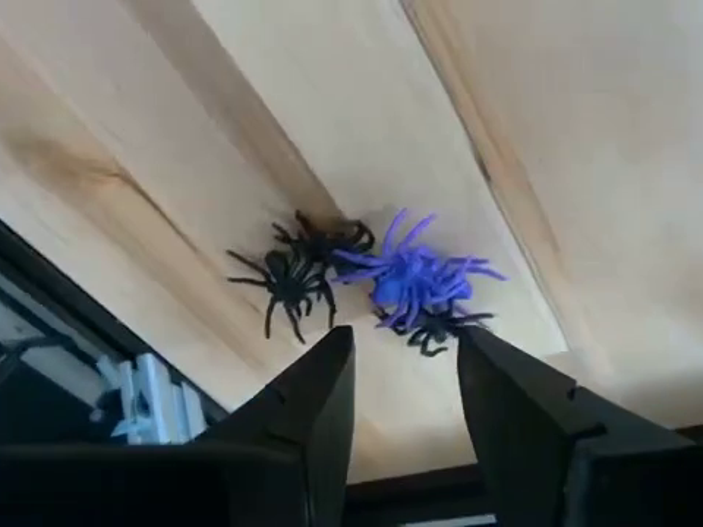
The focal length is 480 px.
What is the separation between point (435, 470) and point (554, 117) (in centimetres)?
14.8

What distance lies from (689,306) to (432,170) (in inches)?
3.01

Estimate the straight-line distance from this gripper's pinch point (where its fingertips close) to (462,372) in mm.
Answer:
13

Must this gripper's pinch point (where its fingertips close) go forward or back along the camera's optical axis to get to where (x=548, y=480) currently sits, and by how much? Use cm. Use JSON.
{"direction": "back", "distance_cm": 4.5}

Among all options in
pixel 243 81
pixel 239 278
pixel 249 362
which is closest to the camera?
pixel 243 81

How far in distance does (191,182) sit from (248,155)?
1.8 cm

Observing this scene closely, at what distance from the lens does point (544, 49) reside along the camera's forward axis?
3.46 inches

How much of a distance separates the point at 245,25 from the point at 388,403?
125 millimetres

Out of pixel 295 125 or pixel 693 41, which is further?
pixel 295 125

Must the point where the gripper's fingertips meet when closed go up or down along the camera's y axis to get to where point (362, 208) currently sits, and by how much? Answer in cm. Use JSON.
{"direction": "up", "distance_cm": 3.2}

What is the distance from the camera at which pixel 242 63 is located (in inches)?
3.93

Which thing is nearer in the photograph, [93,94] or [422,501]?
[93,94]

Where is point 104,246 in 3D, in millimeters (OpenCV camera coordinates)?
(-72, -5, 142)

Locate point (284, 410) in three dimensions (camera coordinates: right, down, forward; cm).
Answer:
(-0.9, 2.0, 6.6)

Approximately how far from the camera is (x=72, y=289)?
15.7 cm

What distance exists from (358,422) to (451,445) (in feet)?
0.119

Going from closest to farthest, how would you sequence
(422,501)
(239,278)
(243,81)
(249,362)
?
(243,81) → (239,278) → (249,362) → (422,501)

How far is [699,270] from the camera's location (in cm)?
11.1

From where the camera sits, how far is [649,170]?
9.9cm

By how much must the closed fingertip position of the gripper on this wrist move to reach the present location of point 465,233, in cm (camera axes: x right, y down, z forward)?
(1.4, -2.6, 0.8)

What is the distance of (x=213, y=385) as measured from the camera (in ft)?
0.586

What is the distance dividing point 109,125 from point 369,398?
11.5 cm

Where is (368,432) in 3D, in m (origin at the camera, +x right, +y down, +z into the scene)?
(0.007, 0.064, 0.180)

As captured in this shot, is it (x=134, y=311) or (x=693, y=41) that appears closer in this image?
(x=693, y=41)

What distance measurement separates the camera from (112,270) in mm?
148

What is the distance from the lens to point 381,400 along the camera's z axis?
0.545 feet

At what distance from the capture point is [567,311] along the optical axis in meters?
0.127
